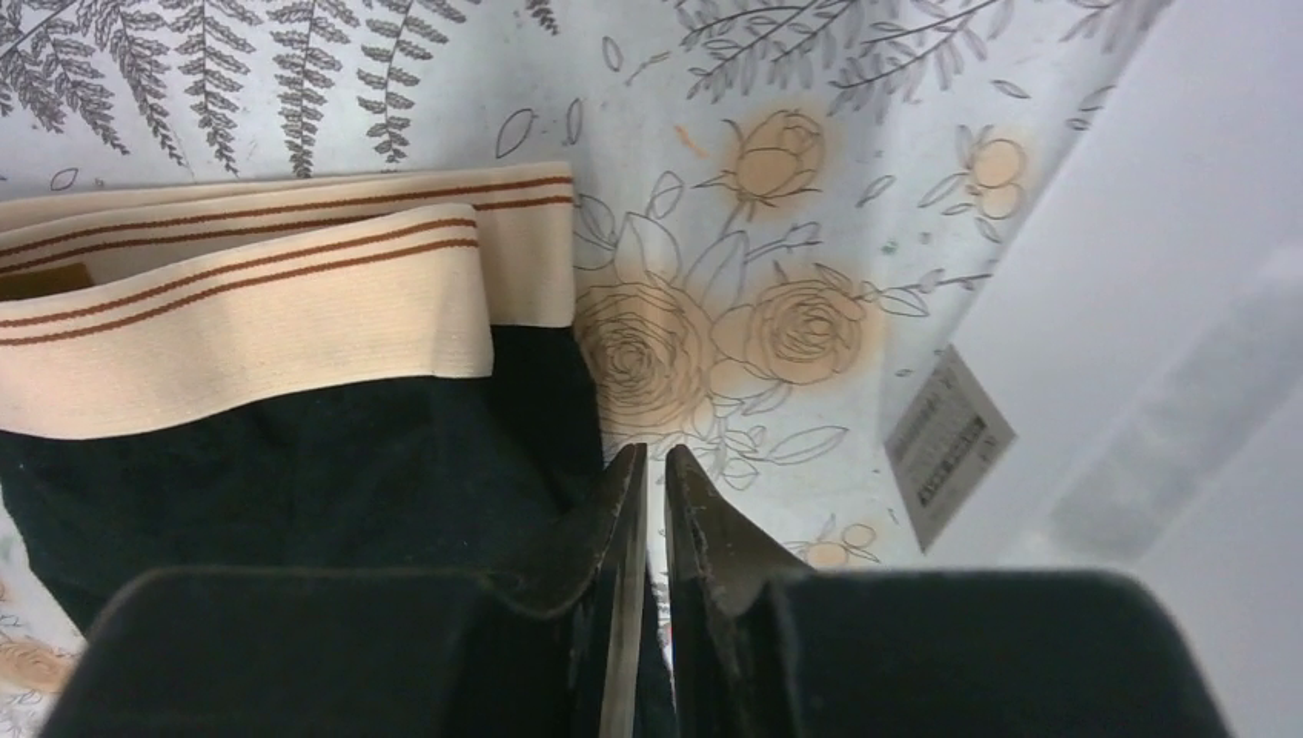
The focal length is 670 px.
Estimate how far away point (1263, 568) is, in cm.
17.0
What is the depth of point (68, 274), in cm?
14.6
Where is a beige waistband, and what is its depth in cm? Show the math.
Pixel: (328, 283)
Edge pixels: (277, 184), (291, 391)
Size in pixels = sqrt((291 - 277)^2 + (391 - 184)^2) = 207 px
Actual size ≈ 4.6 cm
Depth = focal length * actual size / size in pixels = 670 * 4.6 / 207 = 14.9 cm
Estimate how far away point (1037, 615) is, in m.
0.03
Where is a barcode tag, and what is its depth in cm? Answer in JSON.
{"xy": [951, 437], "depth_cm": 13.2}
